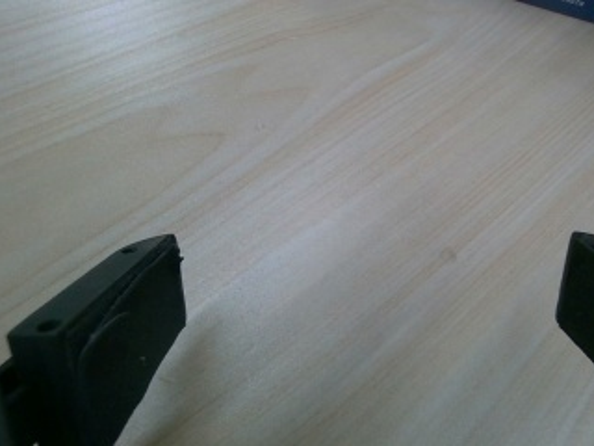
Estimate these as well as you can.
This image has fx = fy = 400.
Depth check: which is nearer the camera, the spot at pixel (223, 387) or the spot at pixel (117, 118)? spot at pixel (223, 387)
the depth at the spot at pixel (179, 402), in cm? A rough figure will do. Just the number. 11
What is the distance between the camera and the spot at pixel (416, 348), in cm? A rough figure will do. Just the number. 13
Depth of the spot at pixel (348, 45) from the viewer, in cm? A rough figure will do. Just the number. 18
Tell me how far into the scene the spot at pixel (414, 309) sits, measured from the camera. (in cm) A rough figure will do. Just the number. 13
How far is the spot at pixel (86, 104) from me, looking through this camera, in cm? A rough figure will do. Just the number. 15
